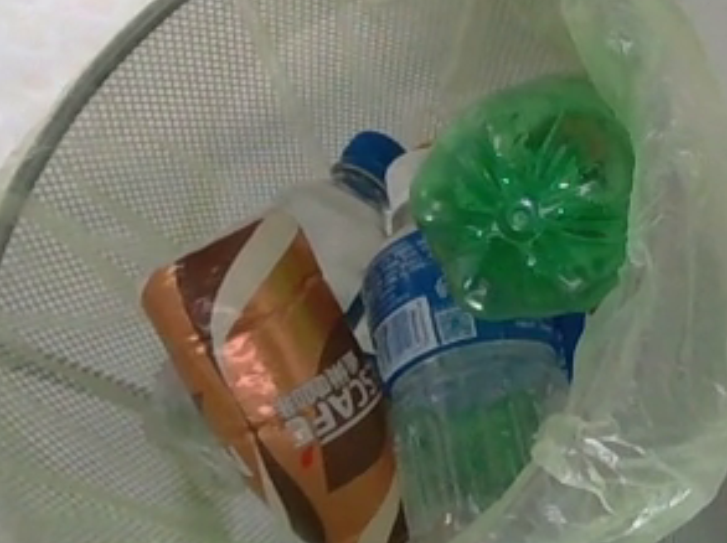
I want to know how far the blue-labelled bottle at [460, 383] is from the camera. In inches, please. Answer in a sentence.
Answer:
The estimated depth of the blue-labelled bottle at [460, 383] from the camera is 12.2 in.
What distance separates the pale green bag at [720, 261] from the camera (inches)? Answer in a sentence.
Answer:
The depth of the pale green bag at [720, 261] is 8.3 in.
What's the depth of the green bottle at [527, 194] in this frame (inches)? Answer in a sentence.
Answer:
The green bottle at [527, 194] sits 9.4 in from the camera.
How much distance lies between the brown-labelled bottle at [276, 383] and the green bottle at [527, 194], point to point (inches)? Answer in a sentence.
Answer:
The distance from the brown-labelled bottle at [276, 383] to the green bottle at [527, 194] is 4.6 in.
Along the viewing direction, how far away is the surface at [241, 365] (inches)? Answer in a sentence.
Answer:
By my estimate, the surface at [241, 365] is 12.4 in from the camera.
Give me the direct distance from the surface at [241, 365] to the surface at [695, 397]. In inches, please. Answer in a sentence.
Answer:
A straight line from the surface at [241, 365] to the surface at [695, 397] would be 6.2 in long.
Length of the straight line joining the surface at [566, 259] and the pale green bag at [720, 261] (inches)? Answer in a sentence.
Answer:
The straight-line distance between the surface at [566, 259] and the pale green bag at [720, 261] is 1.6 in.
